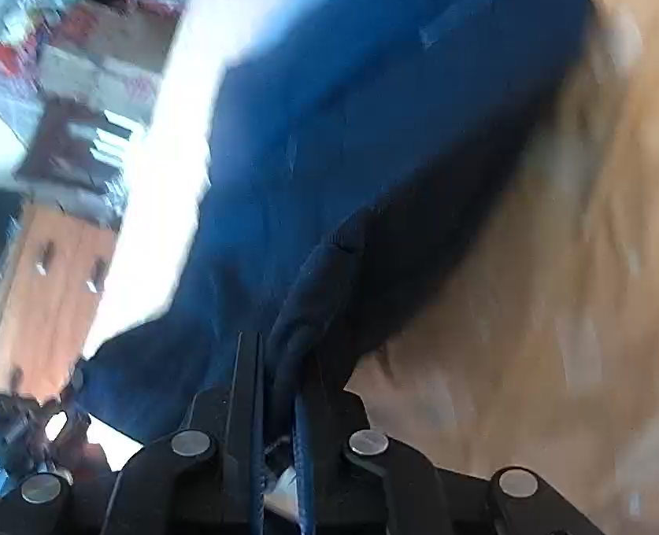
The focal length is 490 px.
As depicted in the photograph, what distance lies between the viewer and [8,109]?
1.766 metres

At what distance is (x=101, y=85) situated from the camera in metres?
1.792

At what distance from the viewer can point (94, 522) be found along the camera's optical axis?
0.204ft

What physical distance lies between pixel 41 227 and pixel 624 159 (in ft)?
5.711

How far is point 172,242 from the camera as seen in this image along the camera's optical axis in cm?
63.0

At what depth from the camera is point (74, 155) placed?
186.7 cm

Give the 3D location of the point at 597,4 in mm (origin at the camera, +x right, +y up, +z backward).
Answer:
(126, 115, -173)

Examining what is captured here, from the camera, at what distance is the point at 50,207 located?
1522mm

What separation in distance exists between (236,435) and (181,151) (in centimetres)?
74.7

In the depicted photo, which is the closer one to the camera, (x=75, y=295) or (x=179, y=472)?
(x=179, y=472)

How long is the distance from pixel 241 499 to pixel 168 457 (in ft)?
0.046

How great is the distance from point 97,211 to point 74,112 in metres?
0.506

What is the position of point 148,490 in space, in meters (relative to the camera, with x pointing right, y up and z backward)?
(-0.027, -0.035, -0.066)

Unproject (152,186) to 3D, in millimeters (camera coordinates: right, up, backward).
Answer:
(-331, 151, -860)

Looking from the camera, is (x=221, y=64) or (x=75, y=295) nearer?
(x=221, y=64)

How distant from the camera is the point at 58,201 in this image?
1.769 metres

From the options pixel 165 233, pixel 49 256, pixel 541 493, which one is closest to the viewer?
pixel 541 493

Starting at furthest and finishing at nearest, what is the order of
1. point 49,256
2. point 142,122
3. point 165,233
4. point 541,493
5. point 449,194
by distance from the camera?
point 142,122 > point 49,256 > point 165,233 > point 449,194 > point 541,493

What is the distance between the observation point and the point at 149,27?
1.868 m

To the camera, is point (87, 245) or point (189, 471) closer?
point (189, 471)

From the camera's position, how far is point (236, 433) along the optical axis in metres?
0.085

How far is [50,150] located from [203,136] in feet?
5.097

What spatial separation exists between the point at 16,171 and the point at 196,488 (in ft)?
6.991
